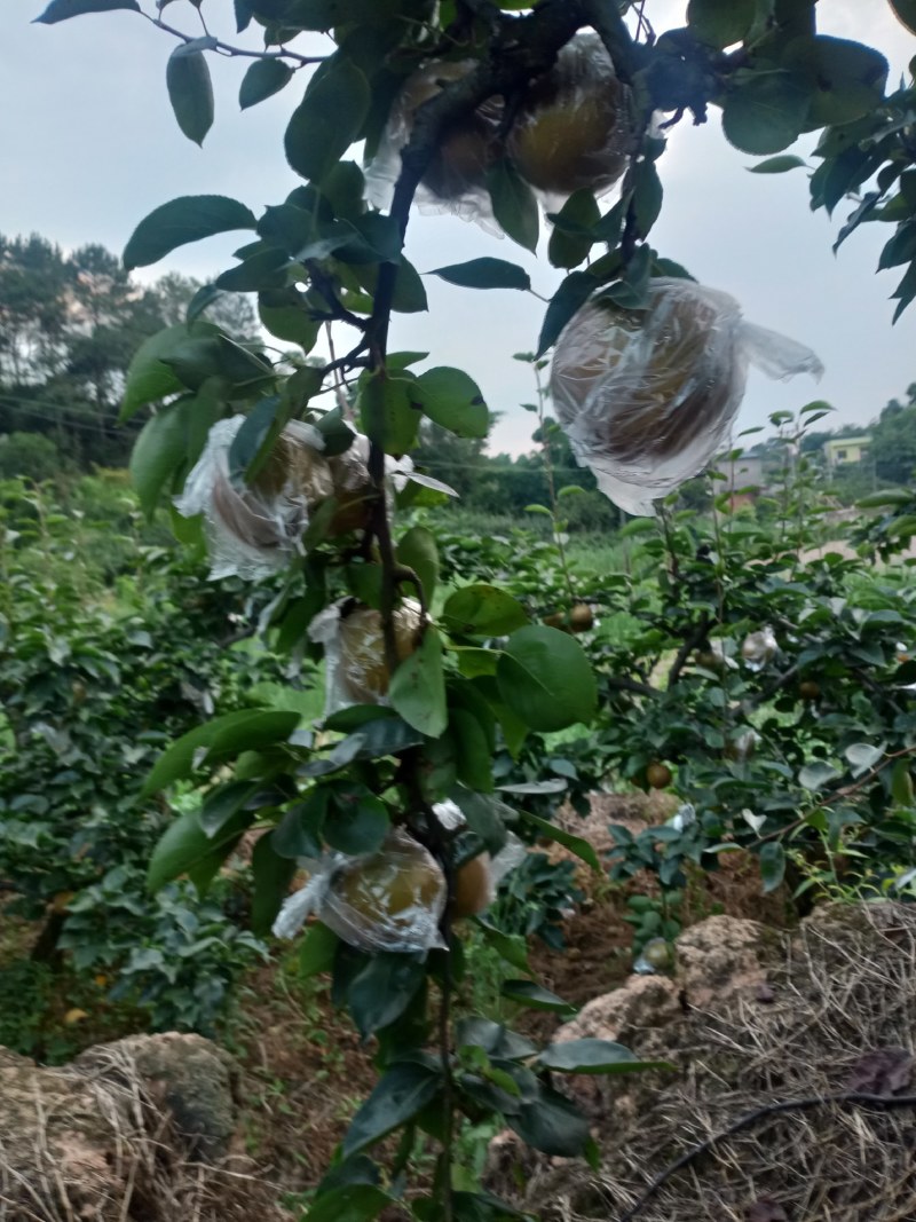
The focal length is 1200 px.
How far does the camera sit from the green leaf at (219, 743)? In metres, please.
0.647 m

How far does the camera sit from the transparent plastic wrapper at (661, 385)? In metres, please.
0.660 m

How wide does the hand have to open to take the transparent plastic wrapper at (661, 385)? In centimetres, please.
10.7 cm

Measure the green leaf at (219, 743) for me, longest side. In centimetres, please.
9.6 cm

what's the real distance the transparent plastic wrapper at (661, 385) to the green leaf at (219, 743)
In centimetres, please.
31.0 cm

